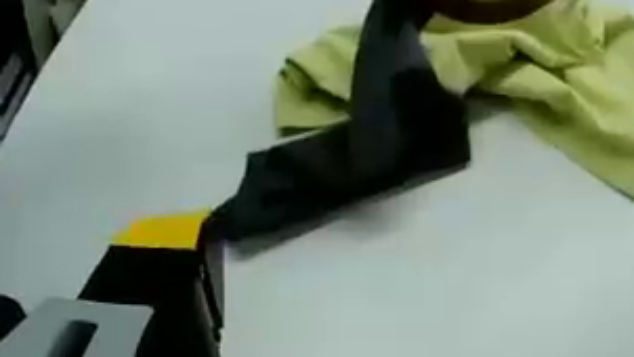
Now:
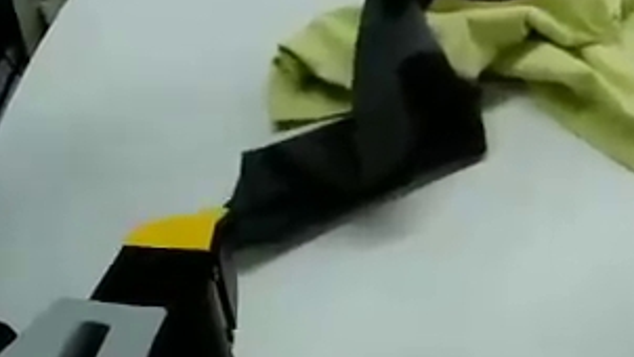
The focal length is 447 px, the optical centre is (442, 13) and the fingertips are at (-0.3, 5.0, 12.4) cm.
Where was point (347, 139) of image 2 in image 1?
[343, 144]
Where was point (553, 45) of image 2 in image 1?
[537, 65]
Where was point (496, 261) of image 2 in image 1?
[475, 258]
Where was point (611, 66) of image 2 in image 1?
[591, 86]
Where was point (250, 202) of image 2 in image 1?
[255, 196]
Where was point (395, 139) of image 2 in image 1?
[385, 147]
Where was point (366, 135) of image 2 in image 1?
[359, 142]
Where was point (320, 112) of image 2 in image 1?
[320, 120]
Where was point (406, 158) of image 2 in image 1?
[396, 163]
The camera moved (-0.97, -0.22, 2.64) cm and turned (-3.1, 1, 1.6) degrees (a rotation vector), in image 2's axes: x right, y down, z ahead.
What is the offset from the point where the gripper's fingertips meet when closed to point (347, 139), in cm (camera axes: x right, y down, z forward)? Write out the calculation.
Same point in image 1: (343, 144)
Lens distortion: too large to triangulate
Estimated depth ≈ 22.4 cm
Right of the camera ≈ -5.0 cm
Down from the camera ≈ 6.6 cm
From the fingertips = (right, down, depth) − fingertips = (-5.0, 6.6, 22.4) − (-0.3, 5.0, 12.4) = (-4.7, 1.6, 10.0) cm
Would closing now pinch that exact spot? no
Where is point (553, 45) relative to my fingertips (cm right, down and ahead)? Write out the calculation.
Same point in image 1: (537, 65)
Lens distortion: small
Corrected for the turn = (537, 65) rotated by (3.1, -1, -1.6) degrees = (530, 38)
Shift in x = 530 − 553 = -23 px
Pixels from centre = 530 − 442 = 88 px
Depth = (focal length × move right − pixels from centre × move ahead) / shift = (447 × (-0.97) − 88 × 2.64) / (-23) = (-433.59 − 232.32) / (-23) = -665.91 / (-23) = 29.0 cm
Right of the camera ≈ 7.4 cm
Down from the camera ≈ 2.1 cm
From the fingertips = (right, down, depth) − fingertips = (7.4, 2.1, 29.0) − (-0.3, 5.0, 12.4) = (7.7, -2.9, 16.6) cm
Would closing now pinch that exact spot? no
